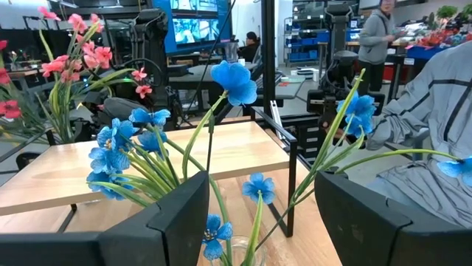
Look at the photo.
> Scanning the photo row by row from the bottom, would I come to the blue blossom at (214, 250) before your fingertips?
yes
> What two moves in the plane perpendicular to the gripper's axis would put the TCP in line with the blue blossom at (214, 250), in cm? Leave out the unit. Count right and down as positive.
-2.8, 8.9
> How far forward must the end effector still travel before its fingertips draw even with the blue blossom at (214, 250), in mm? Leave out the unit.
44
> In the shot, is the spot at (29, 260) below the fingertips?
yes
